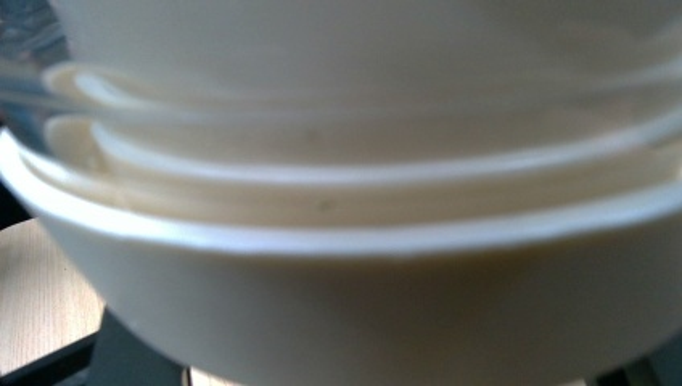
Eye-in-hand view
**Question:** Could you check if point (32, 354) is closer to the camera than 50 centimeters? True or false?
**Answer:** True.

